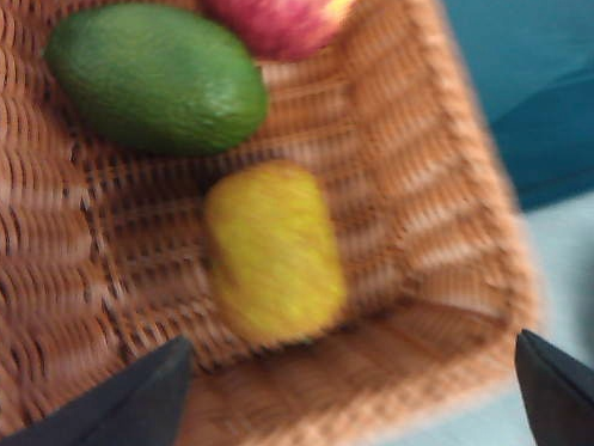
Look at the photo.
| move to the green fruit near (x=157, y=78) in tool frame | left by 7.4 cm; up by 4.9 cm; forward by 9.9 cm |
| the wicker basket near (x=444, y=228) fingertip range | 12.6 cm |
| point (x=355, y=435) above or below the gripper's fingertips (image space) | below |
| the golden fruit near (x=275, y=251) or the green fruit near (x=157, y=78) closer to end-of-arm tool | the golden fruit |
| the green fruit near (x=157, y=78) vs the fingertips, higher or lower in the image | higher |
